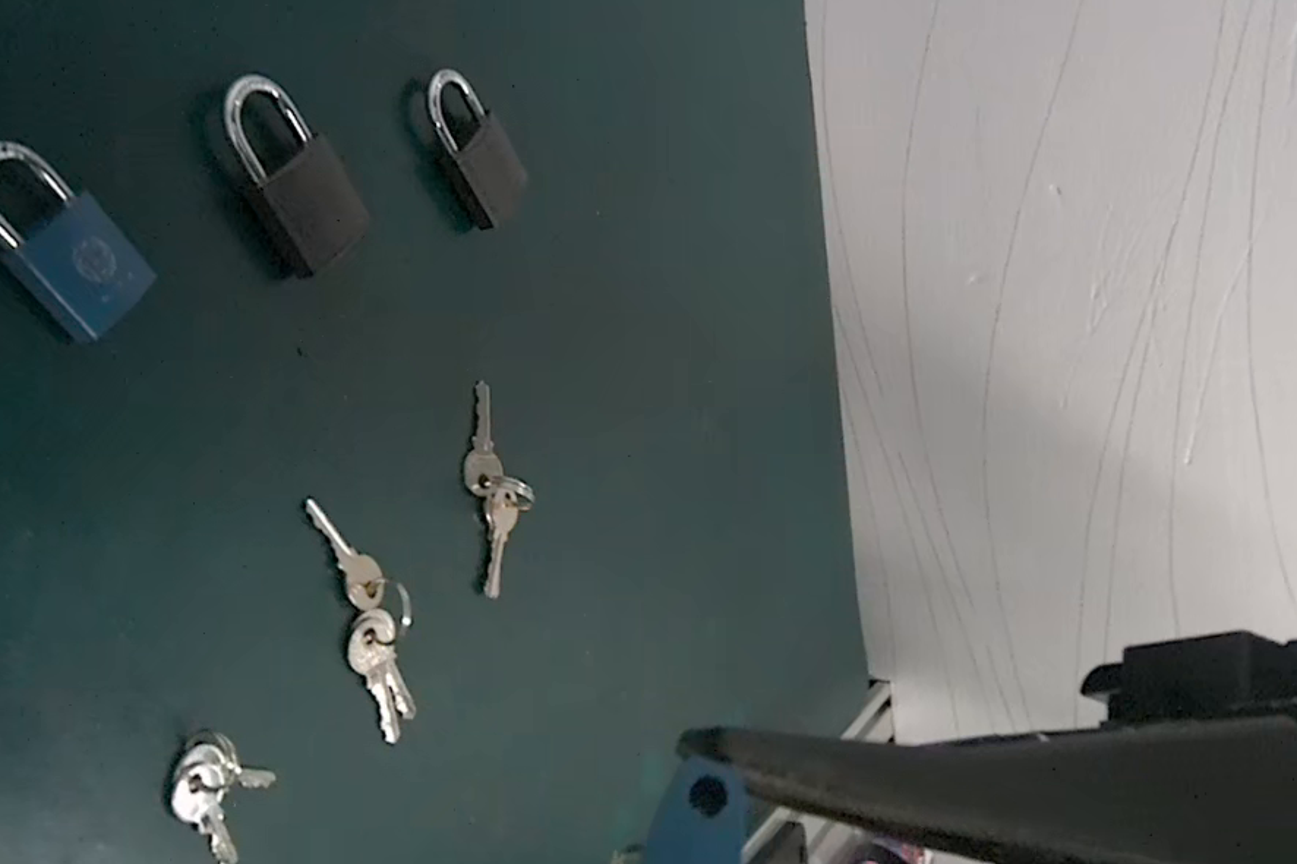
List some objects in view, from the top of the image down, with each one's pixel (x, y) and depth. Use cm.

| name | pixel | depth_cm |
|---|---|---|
| black padlock | [480, 163] | 35.8 |
| black padlock | [309, 207] | 28.8 |
| silver key | [371, 652] | 31.0 |

